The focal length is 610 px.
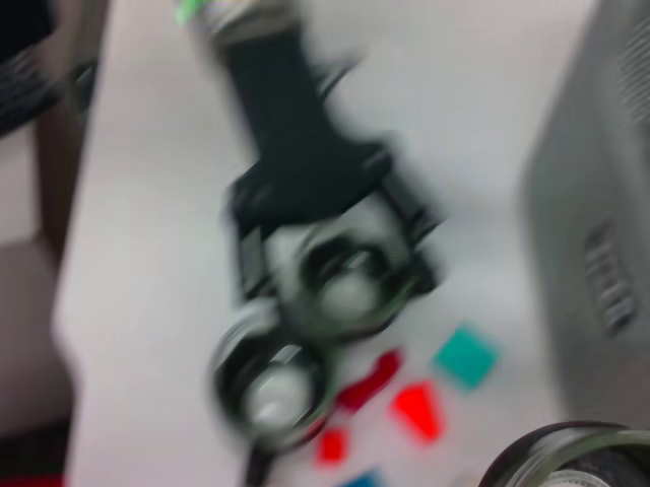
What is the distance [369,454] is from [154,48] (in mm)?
400

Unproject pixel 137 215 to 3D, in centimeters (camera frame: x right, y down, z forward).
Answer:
(-14.7, -2.3, 46.9)

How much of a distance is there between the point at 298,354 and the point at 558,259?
7.13 inches

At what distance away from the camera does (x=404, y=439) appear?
1.266ft

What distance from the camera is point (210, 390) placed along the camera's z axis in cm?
40.1

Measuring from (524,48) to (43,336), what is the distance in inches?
27.75

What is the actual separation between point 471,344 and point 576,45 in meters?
0.313

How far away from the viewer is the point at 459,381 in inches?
15.94

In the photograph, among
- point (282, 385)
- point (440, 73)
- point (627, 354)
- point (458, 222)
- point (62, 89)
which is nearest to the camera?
point (627, 354)

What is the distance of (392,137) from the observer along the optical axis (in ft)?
1.673

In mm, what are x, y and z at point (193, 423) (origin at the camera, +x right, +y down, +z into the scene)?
(-87, 112, 390)

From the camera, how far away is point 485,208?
18.71 inches

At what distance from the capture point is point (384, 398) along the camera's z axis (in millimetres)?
399

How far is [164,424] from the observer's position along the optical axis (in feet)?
1.280

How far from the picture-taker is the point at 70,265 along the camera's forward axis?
0.448 meters

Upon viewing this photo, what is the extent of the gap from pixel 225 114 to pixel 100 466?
29.0 centimetres

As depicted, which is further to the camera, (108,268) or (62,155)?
(62,155)

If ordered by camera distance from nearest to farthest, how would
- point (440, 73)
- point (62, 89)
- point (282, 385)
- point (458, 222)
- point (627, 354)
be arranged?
point (627, 354)
point (282, 385)
point (458, 222)
point (440, 73)
point (62, 89)

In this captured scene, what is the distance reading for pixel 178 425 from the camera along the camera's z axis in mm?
390

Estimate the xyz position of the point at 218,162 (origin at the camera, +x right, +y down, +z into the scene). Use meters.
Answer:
(-0.090, -0.067, 0.496)

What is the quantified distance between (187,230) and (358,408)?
18.4 centimetres

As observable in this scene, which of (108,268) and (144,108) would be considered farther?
(144,108)

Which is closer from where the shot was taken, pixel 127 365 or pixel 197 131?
pixel 127 365
